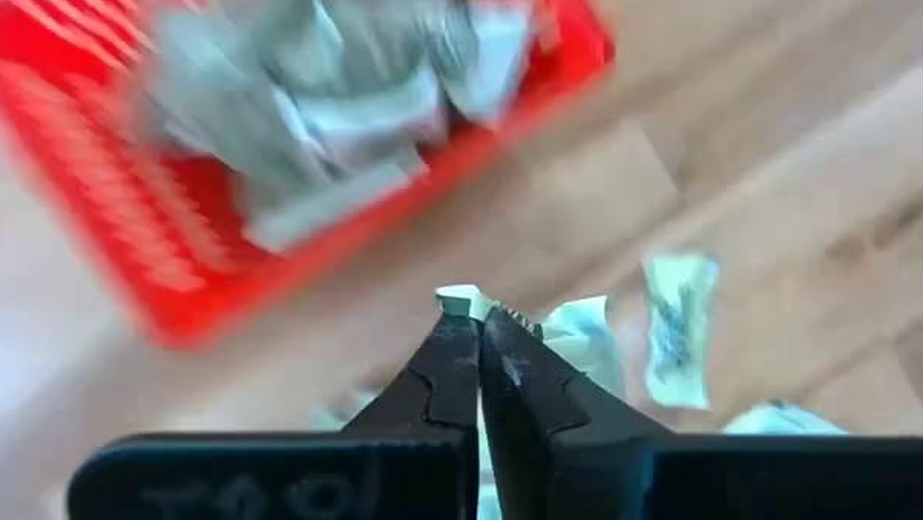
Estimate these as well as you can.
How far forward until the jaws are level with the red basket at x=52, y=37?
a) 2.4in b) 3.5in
a)

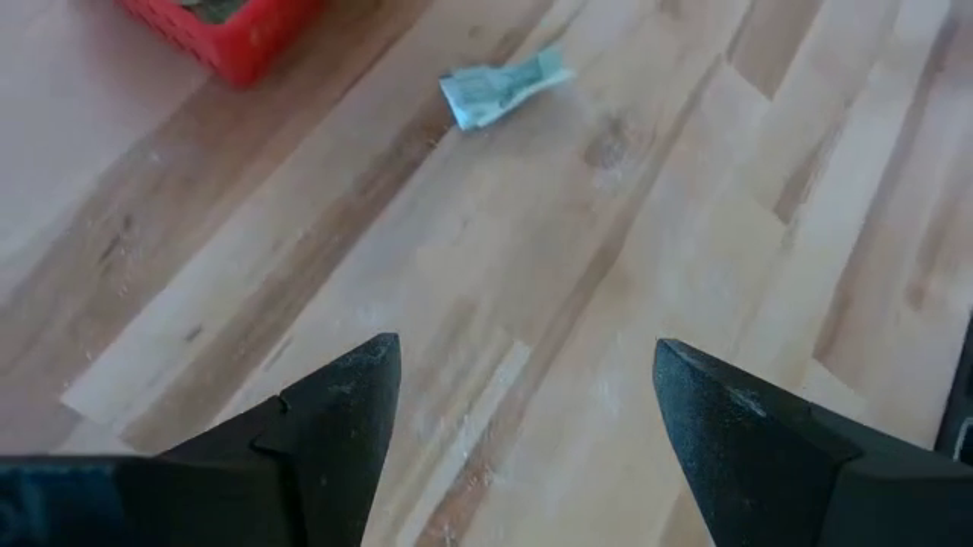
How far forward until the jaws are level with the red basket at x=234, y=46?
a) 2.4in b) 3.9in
b)

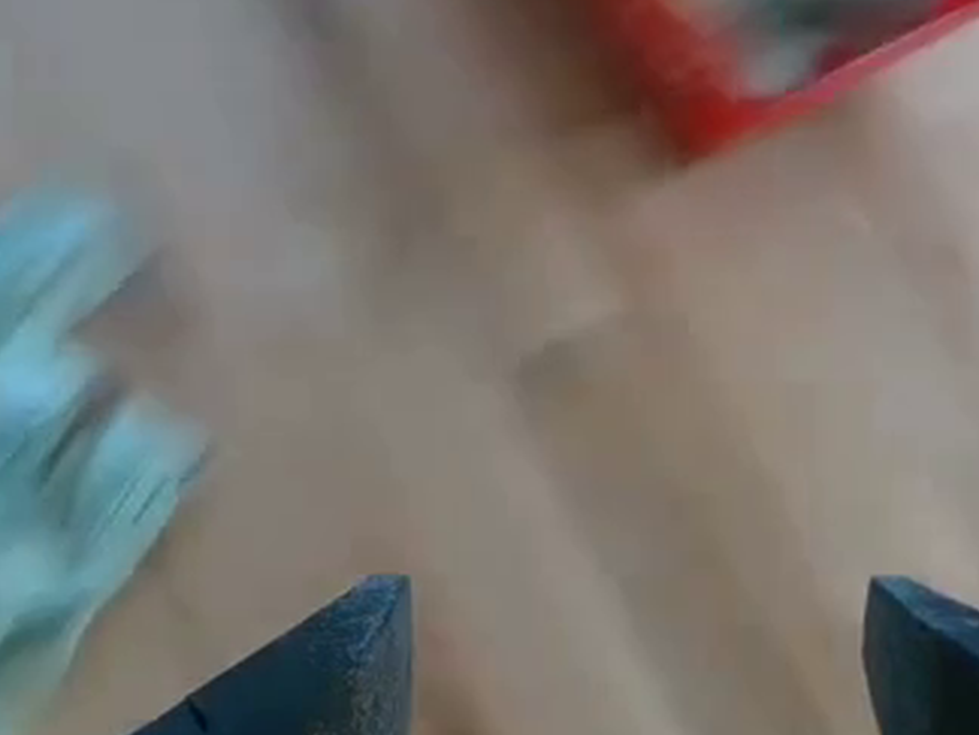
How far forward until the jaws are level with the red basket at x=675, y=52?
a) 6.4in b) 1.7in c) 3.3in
a)

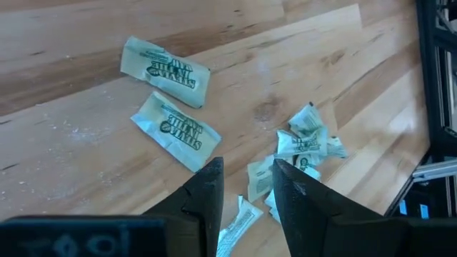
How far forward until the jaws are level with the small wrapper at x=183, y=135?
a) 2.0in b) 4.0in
a)

